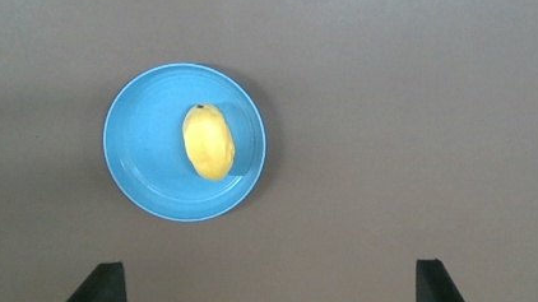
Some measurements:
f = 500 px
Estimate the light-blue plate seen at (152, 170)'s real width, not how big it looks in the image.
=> Just about 19.8 centimeters.
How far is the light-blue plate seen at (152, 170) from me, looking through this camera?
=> About 61.6 centimeters.
